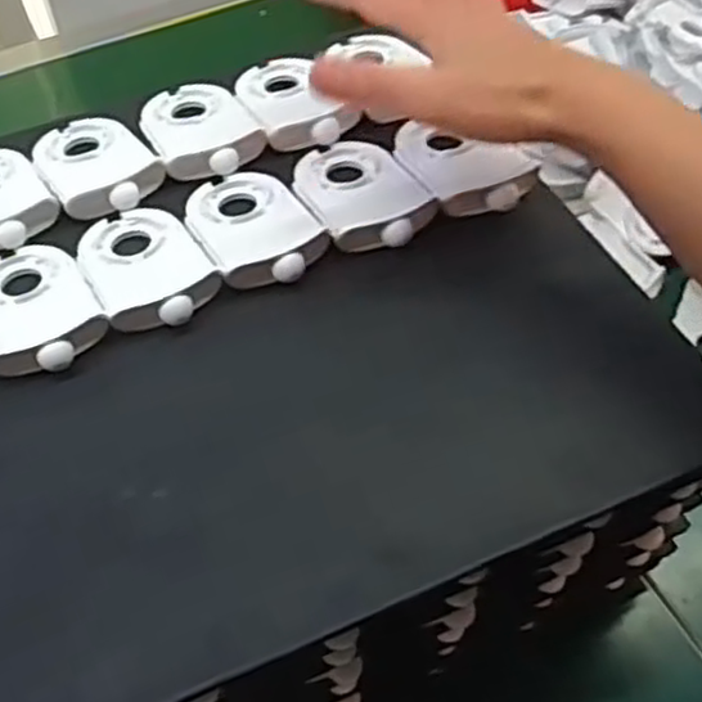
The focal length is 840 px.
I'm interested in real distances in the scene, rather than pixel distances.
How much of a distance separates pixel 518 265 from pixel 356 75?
0.408 ft

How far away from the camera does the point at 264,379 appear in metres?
0.39

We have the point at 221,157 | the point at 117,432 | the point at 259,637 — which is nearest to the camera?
the point at 259,637

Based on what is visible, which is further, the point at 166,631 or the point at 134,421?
the point at 134,421

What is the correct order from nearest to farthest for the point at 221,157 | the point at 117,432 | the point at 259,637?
the point at 259,637
the point at 117,432
the point at 221,157

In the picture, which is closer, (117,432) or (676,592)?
(117,432)

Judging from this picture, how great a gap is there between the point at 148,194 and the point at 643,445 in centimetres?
28.8

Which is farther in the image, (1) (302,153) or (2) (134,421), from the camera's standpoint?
(1) (302,153)

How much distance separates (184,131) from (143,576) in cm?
26.6

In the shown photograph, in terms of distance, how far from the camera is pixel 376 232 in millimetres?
432

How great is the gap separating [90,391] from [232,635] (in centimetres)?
13.7

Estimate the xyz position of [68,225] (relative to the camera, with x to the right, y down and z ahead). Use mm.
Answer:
(-152, -67, 455)

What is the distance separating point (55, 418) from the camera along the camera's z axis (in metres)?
0.38

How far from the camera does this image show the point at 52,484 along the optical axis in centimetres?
35.8

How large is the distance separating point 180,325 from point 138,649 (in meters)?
0.16

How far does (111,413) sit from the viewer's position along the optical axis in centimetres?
37.8

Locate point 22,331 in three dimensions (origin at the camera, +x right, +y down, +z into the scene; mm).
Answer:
(-155, -9, 395)

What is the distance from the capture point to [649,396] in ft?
1.27

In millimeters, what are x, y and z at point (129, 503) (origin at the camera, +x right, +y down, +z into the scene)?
(-94, 64, 350)

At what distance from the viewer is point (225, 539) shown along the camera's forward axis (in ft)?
1.11

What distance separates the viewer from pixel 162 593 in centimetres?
33.0

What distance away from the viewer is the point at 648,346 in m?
0.40

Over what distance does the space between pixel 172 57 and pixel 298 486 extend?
3.816 feet
